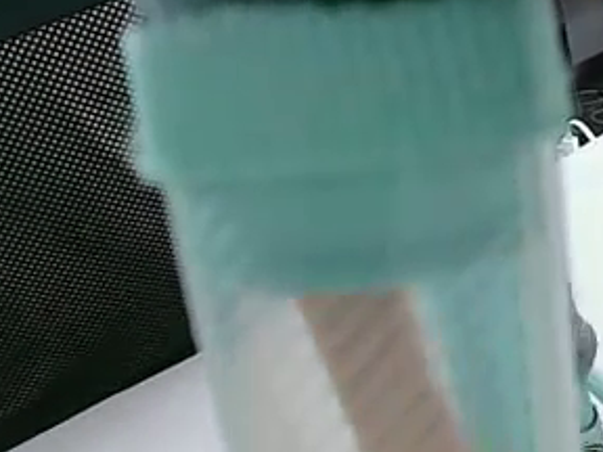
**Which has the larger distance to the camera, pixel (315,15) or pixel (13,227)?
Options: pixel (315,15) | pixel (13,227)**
pixel (13,227)

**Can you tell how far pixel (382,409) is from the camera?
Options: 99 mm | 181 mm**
99 mm

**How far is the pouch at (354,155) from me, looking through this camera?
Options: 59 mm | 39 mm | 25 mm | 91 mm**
91 mm

